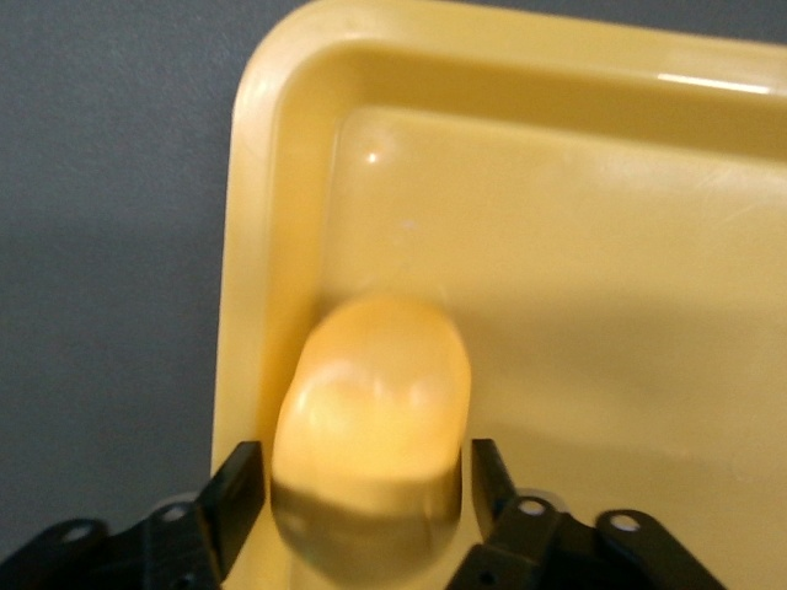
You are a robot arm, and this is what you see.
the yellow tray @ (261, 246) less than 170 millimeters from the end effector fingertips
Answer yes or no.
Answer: yes
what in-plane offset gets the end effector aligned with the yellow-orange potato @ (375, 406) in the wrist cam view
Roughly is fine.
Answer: right by 5 millimeters, up by 39 millimeters
